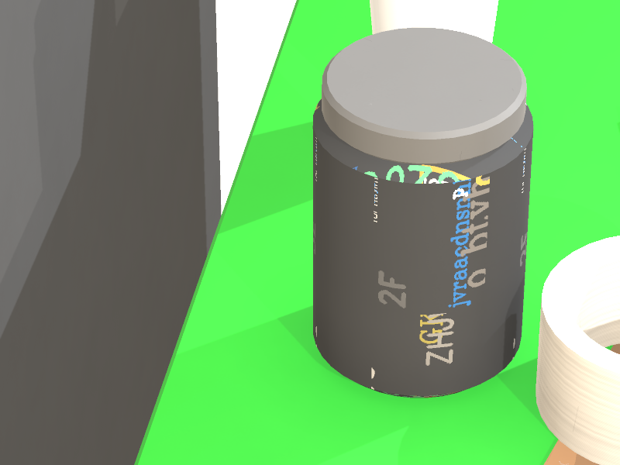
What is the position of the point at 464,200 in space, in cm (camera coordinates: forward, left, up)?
(100.4, -5.9, 1.2)

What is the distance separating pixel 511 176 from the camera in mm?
1013

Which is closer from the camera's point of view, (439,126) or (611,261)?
(439,126)

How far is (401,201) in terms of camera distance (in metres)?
1.00

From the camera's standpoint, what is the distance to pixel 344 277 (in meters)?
1.04

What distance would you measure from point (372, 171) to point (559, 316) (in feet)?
0.32

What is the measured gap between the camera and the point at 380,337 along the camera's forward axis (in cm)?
104.3

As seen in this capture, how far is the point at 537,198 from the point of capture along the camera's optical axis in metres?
1.18

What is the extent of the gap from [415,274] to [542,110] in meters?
0.24

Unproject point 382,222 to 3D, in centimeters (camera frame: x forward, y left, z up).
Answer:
(101.0, -2.8, 0.4)

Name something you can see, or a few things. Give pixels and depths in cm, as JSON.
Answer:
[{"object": "jar", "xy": [420, 211], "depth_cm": 100.4}]

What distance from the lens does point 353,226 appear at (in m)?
1.02

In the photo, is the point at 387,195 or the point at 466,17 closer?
the point at 387,195

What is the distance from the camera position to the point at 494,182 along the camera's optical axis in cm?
100.7

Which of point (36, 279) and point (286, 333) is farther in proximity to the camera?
point (36, 279)

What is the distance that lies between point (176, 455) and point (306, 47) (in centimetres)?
31.0

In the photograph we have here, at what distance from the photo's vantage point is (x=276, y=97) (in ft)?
4.09

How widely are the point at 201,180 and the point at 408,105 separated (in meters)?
0.77
